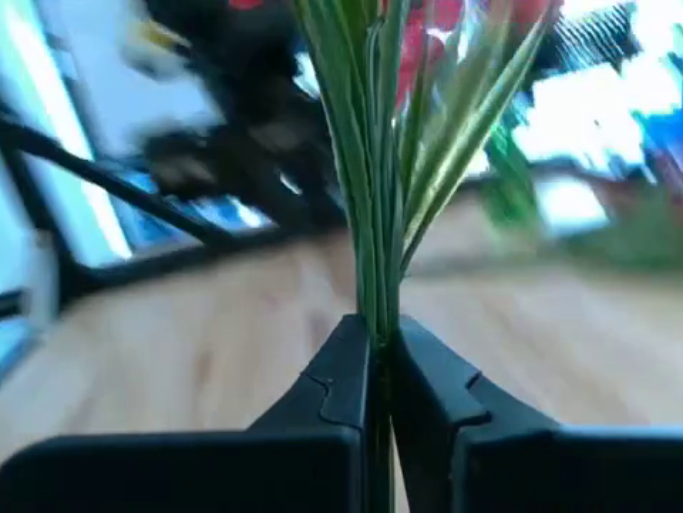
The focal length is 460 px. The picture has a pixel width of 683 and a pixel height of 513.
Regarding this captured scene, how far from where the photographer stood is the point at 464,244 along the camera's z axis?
520 mm

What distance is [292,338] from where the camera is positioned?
1.356 ft

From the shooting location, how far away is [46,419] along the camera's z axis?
376mm

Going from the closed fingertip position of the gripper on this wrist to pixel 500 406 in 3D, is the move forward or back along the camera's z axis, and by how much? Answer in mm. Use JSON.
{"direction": "back", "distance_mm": 45}

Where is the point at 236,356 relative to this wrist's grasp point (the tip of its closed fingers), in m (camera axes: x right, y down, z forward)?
(-0.102, 0.069, 0.294)

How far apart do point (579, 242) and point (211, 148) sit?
34.7 cm

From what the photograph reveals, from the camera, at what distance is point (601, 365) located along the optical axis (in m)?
0.29

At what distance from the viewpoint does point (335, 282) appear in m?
0.50

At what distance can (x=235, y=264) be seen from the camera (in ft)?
2.08

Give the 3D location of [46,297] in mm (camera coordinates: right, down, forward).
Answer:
(-365, 50, 566)

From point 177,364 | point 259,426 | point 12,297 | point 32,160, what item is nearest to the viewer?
point 259,426

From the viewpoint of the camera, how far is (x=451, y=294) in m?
0.42

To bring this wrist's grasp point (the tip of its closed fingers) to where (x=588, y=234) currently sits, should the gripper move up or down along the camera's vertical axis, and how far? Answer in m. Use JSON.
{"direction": "up", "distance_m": 0.040}

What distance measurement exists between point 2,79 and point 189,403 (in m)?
0.47

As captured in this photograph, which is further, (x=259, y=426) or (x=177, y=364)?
(x=177, y=364)

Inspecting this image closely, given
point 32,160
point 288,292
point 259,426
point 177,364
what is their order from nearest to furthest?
point 259,426 < point 177,364 < point 288,292 < point 32,160

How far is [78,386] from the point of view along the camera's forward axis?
16.40 inches

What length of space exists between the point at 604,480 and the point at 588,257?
0.44 m

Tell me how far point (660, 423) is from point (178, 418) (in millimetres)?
309

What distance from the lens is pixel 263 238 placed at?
25.58 inches

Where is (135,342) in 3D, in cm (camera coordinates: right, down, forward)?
(-21.2, 8.9, 47.5)

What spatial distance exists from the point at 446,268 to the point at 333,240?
200 mm

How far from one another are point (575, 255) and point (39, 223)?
0.63 m

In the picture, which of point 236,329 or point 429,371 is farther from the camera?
point 236,329

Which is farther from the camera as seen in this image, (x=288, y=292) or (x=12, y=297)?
(x=12, y=297)

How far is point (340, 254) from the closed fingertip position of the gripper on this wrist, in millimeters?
469

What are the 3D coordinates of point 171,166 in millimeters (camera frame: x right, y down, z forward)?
(-104, -55, 281)
